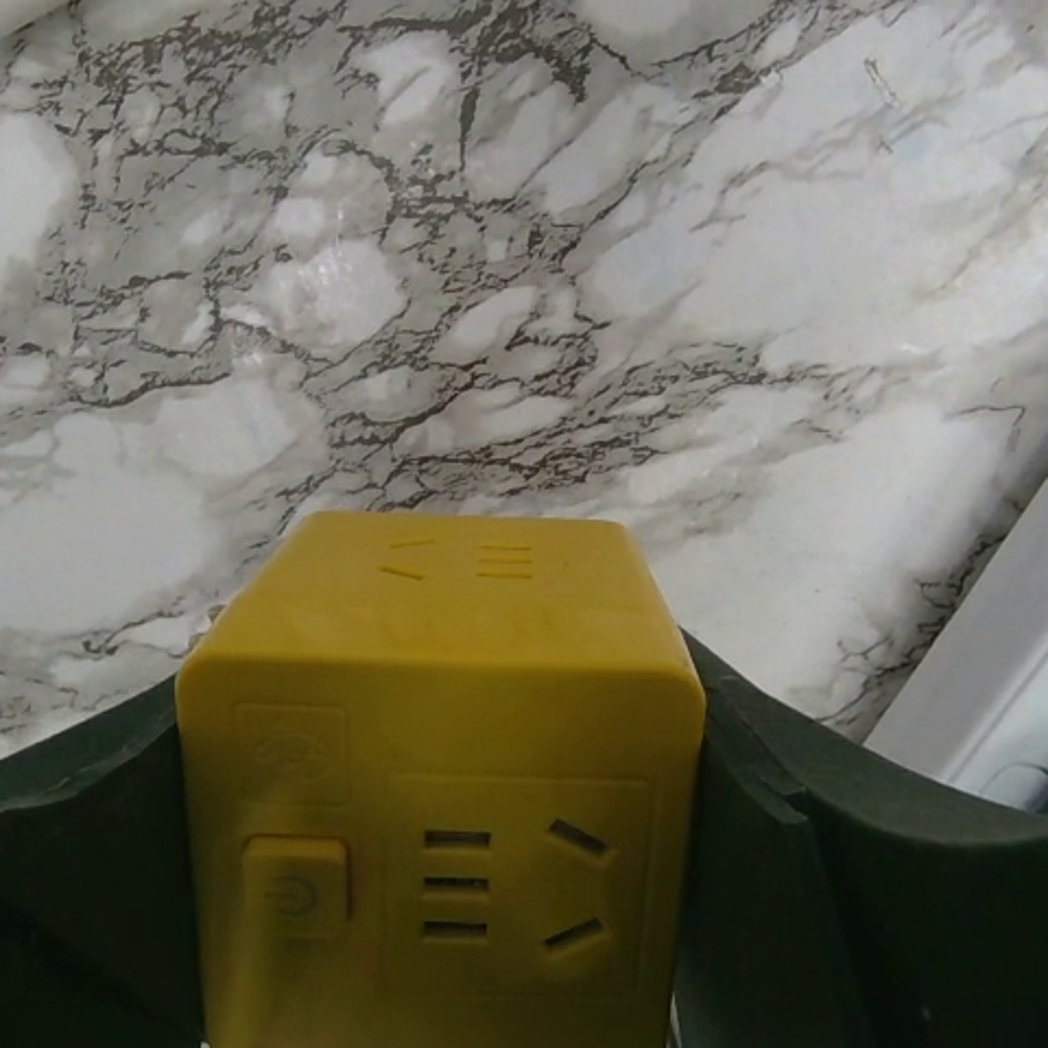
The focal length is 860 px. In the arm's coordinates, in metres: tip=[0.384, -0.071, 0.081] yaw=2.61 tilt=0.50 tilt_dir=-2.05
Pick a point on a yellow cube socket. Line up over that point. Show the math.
Yellow cube socket: at (442, 710)
Spot straight below the gripper: (467, 642)
Offset right in the image ≈ 0.001 m
Offset up in the image ≈ 0.020 m (measured parallel to the ground, though from here the point appears below the landing spot)
Image right, in the arm's axes = (cos(yaw), sin(yaw)) = (cos(2.61), sin(2.61)) = (-0.862, 0.507)
Image up, in the arm's axes = (-sin(yaw), cos(yaw)) = (-0.507, -0.862)
Move = offset right × image right + offset up × image up = 0.001 × (-0.862, 0.507) + 0.020 × (-0.507, -0.862) = (-0.011, -0.017) m
Goal = tip + move = (0.384, -0.071) + (-0.011, -0.017) = (0.373, -0.088) m
Distance to move = √((-0.011)² + (-0.017)²) = 0.02025 m
Lined up to begin with (within 0.02 m)? 0.02025 ≥ 0.02, so no
